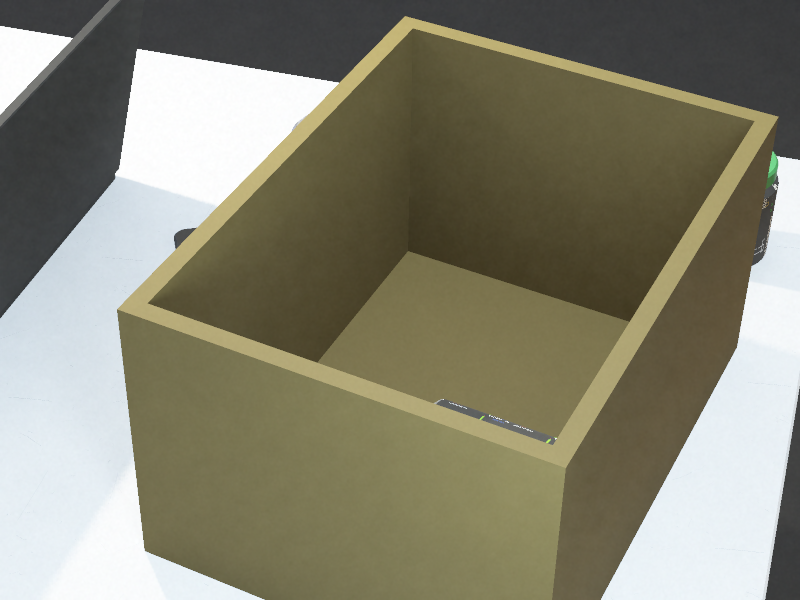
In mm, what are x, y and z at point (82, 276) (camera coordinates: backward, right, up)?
(-1464, -264, 20)

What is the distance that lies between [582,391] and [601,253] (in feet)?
0.378

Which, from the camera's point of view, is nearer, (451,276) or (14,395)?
(14,395)

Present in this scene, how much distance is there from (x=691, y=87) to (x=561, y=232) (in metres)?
1.567

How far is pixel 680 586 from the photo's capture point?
3.979 ft

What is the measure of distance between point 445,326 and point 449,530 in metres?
0.369

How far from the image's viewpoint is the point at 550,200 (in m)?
1.390

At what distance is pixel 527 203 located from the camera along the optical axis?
1.402 m

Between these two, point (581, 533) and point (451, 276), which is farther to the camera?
point (451, 276)

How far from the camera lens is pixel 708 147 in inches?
50.91

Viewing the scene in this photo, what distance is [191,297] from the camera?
1148 millimetres

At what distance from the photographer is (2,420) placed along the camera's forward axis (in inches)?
52.36

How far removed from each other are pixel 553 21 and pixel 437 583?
2078 mm

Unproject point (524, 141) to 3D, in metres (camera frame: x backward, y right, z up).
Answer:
(-1.368, 0.097, 0.123)

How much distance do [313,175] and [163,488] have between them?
0.252 metres

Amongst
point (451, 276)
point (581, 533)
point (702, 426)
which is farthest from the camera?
point (451, 276)

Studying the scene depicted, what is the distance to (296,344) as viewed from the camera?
4.371ft

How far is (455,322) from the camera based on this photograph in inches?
55.95

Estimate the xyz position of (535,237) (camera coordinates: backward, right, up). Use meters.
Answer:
(-1.419, 0.109, 0.050)

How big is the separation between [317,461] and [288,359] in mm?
72

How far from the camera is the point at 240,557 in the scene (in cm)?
118.3

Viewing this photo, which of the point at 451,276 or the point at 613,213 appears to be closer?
the point at 613,213

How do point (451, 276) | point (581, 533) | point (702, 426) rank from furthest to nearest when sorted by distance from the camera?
point (451, 276) → point (702, 426) → point (581, 533)
